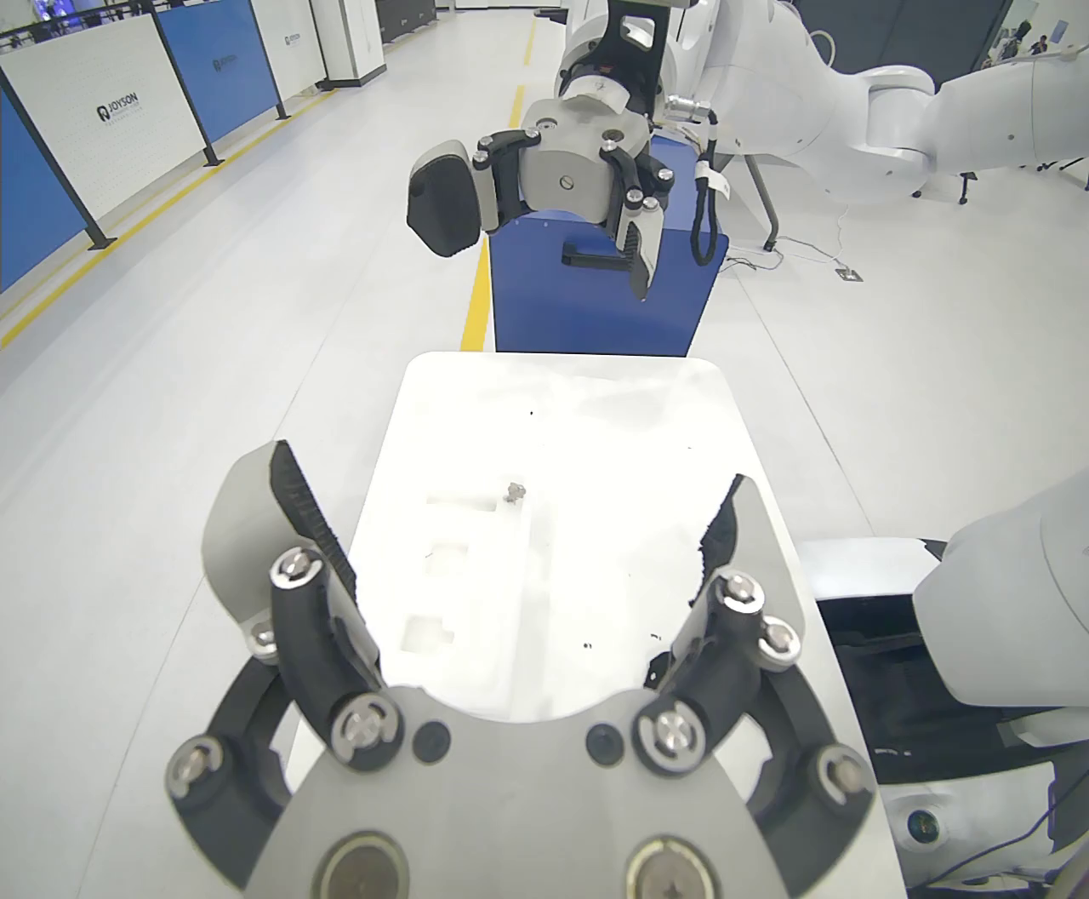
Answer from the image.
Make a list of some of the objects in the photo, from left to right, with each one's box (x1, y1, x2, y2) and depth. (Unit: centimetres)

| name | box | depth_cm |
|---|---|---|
| blue partition panel | [160, 0, 277, 141] | 299.5 |
| small gray metal part | [165, 736, 224, 799] | 6.2 |
| white partition panel | [253, 0, 326, 98] | 378.9 |
| small gray metal part | [270, 547, 322, 589] | 8.2 |
| small gray metal part | [313, 833, 408, 899] | 4.7 |
| small gray metal part | [330, 693, 399, 763] | 5.9 |
| small gray metal part | [625, 837, 716, 899] | 4.7 |
| small gray metal part | [637, 701, 705, 774] | 5.7 |
| small gray metal part | [712, 569, 765, 614] | 8.1 |
| small gray metal part | [757, 615, 801, 672] | 7.5 |
| small gray metal part | [816, 744, 875, 805] | 6.0 |

